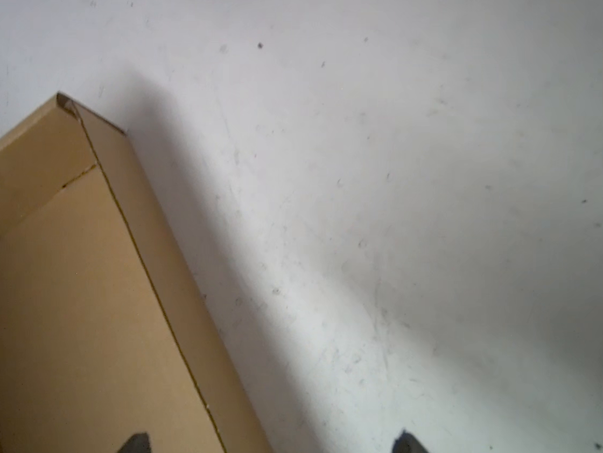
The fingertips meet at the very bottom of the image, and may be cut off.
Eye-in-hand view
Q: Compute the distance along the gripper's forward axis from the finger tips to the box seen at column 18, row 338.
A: 12.2 centimetres
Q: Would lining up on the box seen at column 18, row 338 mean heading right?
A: Nope
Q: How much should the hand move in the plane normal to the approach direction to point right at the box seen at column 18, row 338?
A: Left: 16.0 centimetres and down: 6.7 centimetres
